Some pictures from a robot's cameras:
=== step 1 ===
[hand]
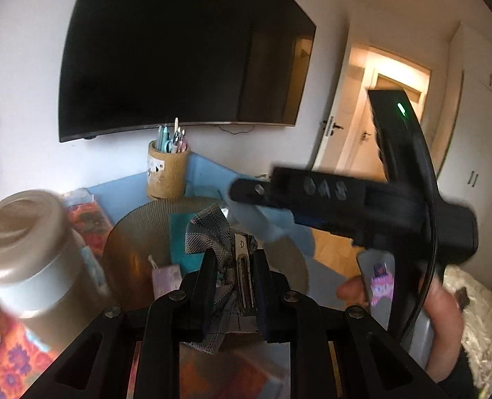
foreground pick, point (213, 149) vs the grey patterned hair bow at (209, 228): The grey patterned hair bow at (209, 228).
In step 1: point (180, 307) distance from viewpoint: 6.9 cm.
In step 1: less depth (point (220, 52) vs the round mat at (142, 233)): The round mat at (142, 233).
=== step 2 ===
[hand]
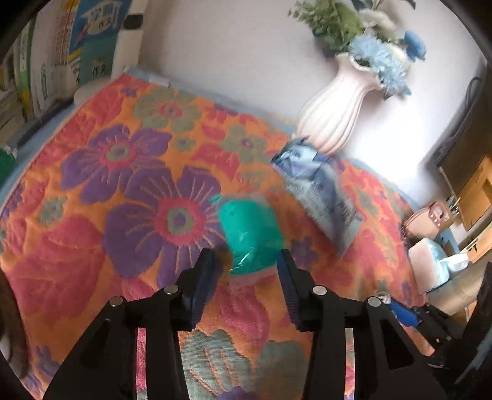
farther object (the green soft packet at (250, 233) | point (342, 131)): Point (342, 131).
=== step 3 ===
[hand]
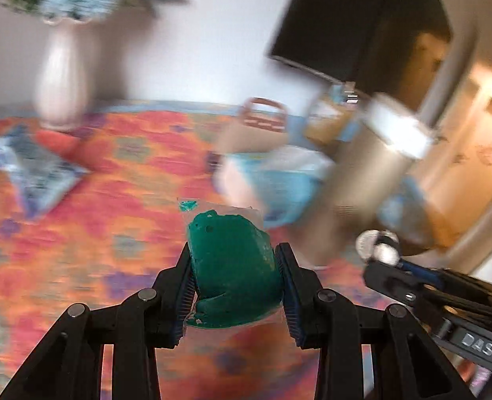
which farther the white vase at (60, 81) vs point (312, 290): The white vase at (60, 81).
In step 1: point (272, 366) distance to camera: 19.9 cm.
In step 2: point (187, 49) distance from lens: 25.1 cm.
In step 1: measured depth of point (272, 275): 9.5 cm.
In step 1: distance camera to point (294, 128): 123.3 cm.
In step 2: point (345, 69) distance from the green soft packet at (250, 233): 25.7 cm.
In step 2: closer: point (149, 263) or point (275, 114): Point (149, 263).
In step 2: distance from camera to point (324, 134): 24.1 cm.
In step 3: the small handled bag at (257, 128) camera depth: 34.0 cm.
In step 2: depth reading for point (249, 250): 11.4 cm.
